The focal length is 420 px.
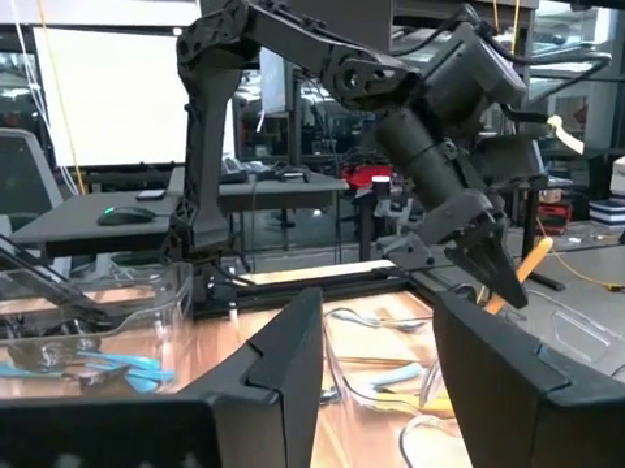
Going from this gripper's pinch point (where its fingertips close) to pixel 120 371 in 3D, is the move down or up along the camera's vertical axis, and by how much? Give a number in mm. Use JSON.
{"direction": "down", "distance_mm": 141}

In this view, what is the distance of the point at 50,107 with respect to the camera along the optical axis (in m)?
2.791

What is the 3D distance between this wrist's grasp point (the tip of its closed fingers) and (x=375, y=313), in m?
0.578

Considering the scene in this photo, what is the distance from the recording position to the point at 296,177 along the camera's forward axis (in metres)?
1.197

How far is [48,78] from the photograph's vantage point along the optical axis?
9.055 ft

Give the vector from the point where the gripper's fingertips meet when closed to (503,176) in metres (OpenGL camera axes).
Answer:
(0.147, 0.069, -0.246)

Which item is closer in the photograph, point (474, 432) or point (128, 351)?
point (474, 432)

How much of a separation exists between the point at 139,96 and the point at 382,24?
2.044 metres

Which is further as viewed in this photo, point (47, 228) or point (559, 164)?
point (559, 164)

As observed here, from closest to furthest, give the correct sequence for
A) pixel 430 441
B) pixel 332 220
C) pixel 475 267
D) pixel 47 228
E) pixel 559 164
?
pixel 475 267
pixel 430 441
pixel 47 228
pixel 332 220
pixel 559 164

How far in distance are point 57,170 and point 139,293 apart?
2583 mm

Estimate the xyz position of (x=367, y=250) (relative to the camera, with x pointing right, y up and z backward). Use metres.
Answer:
(0.410, -0.118, -3.034)

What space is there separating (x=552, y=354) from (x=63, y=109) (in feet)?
10.791

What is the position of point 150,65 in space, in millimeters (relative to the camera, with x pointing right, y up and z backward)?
(-1063, 1117, -2868)

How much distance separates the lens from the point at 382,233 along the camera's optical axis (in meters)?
3.740

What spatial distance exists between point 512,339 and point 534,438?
1.9 centimetres

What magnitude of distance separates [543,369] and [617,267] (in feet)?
13.605

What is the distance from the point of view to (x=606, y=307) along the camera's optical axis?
2.610 meters

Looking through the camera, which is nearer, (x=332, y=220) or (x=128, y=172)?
(x=128, y=172)

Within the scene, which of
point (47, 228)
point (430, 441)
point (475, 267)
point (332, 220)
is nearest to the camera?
point (475, 267)

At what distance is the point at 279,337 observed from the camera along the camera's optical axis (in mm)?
76

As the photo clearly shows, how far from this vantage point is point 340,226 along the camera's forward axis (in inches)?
143.41

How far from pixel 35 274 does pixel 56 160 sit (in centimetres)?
264.7

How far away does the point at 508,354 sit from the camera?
0.068m

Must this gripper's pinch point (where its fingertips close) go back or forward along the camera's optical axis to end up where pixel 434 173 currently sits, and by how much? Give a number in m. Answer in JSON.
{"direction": "forward", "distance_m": 0.256}

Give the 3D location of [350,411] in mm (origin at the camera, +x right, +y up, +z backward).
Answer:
(42, -188, -441)

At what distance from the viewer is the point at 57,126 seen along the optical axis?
2.827 metres
